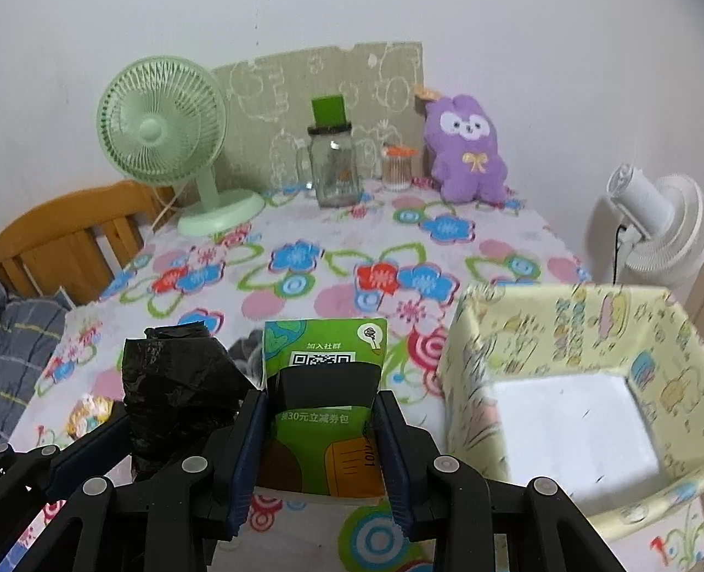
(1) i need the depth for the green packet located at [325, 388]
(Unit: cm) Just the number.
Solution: 10.9
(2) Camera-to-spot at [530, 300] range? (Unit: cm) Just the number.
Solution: 19.7
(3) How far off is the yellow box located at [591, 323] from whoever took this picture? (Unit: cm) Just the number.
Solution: 20.2
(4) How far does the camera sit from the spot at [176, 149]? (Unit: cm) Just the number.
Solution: 41.4
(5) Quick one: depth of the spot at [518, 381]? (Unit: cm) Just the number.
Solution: 23.5
